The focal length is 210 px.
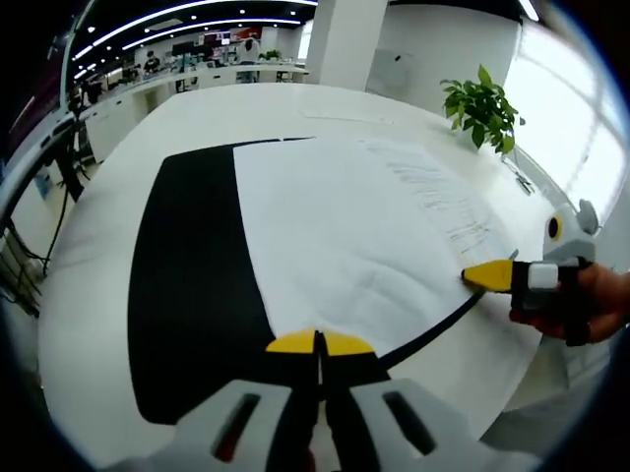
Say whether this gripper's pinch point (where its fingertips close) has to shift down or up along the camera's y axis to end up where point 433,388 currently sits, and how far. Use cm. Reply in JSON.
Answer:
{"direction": "down", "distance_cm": 5.2}

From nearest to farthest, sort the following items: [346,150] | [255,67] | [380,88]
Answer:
[346,150] < [255,67] < [380,88]

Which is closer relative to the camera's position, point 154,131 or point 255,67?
point 154,131

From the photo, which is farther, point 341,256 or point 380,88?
point 380,88

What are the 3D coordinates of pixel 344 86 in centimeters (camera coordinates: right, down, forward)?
(37.3, -208.3, 231.7)

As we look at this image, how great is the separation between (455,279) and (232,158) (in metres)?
0.290

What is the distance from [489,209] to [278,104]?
1.756ft

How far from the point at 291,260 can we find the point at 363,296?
6.0 cm

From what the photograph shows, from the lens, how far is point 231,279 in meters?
0.138

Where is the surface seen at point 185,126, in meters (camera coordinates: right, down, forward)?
(-0.272, -0.226, 0.321)

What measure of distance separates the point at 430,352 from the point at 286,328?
0.356ft

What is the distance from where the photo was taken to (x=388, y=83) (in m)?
2.488

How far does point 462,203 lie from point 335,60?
2.798 metres

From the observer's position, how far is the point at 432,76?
1815 millimetres

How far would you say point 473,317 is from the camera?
143 mm

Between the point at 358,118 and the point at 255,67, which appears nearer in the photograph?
the point at 358,118

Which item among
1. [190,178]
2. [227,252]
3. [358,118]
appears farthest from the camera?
[358,118]

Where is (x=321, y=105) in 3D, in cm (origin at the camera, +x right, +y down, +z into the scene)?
(1.2, -36.4, 49.9)

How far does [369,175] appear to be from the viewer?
25.0cm

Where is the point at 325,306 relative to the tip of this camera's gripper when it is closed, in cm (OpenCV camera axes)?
(0.2, -1.1, 1.8)

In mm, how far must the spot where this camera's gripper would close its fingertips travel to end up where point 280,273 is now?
53

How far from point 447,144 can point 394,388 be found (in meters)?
0.708

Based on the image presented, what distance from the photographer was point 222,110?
0.397 metres

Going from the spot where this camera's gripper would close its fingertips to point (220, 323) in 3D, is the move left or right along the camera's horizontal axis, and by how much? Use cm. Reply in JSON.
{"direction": "left", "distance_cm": 6.6}

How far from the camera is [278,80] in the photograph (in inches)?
152.45

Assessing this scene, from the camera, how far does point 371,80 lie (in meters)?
2.710

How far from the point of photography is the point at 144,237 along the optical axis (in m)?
0.144
